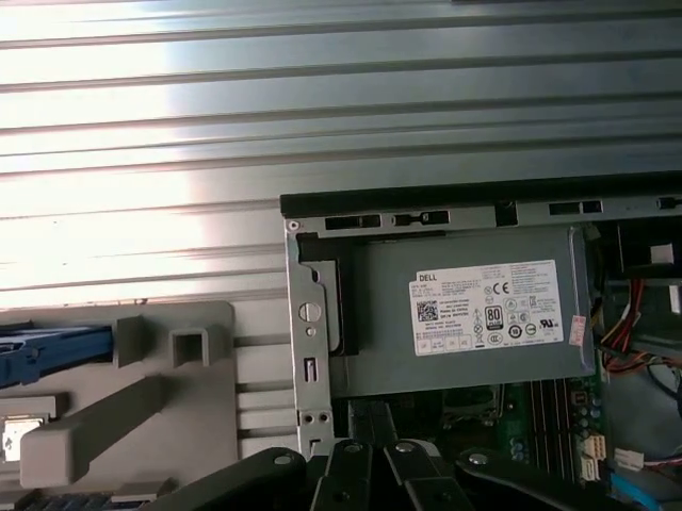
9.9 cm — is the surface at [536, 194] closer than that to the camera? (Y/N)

N.

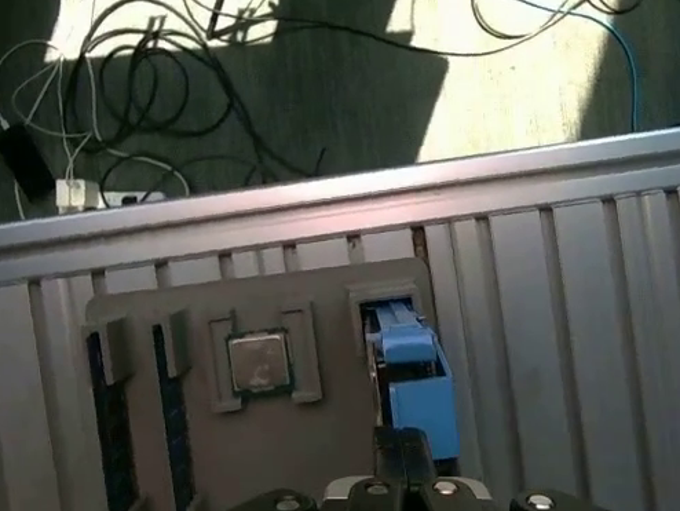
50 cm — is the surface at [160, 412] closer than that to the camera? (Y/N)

Y.

